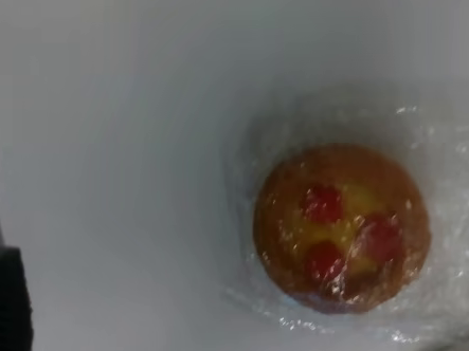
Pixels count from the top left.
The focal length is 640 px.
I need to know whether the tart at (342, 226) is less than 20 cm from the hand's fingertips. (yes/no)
Yes.
